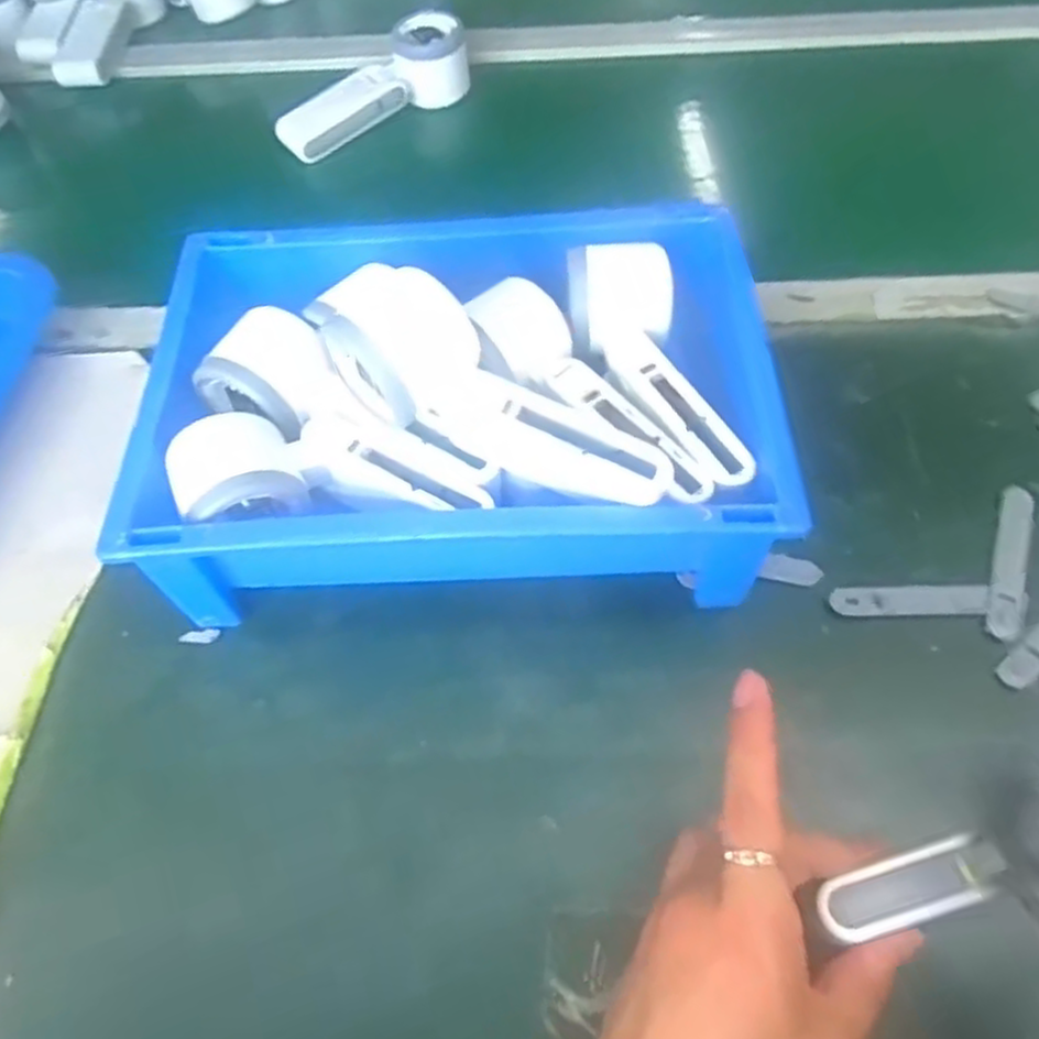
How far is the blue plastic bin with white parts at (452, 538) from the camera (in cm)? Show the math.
Endpoints: (96, 547), (812, 516)
Actual size ≈ 37.0 cm
Size in the image = √((812 − 96)² + (547 − 516)²) = 717 px
Focal length ≈ 840 px
Distance from the camera = focal length × actual size ÷ size in the image = 840 × 37.0 ÷ 717 = 43.3 cm
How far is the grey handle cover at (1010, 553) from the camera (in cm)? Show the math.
Endpoints: (1020, 486), (1002, 641)
Actual size ≈ 7.9 cm
Size in the image = √((1020 − 1002)² + (641 − 486)²) = 156 px
Distance from the camera = focal length × actual size ÷ size in the image = 840 × 7.9 ÷ 156 = 42.5 cm
